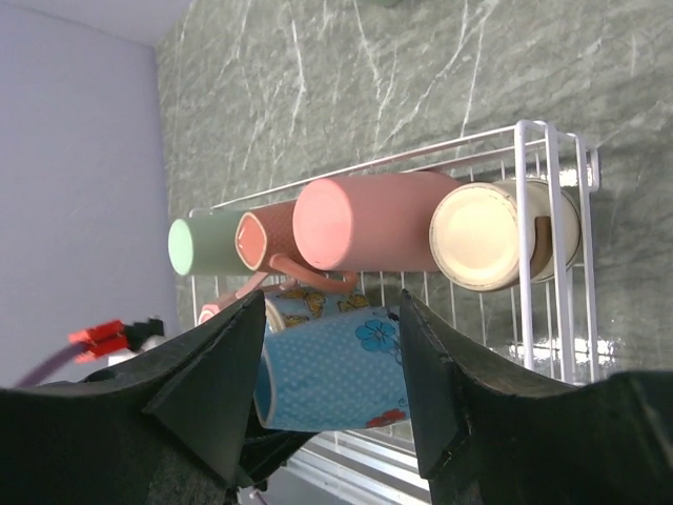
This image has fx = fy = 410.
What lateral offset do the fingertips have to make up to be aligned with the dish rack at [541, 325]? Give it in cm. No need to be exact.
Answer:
right: 17
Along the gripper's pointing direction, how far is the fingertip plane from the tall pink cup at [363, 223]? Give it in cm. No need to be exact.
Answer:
10
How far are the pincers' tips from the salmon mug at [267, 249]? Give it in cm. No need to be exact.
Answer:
23
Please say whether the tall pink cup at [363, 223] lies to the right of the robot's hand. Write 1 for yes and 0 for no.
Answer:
1
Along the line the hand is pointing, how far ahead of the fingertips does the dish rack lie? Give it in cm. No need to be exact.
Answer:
9
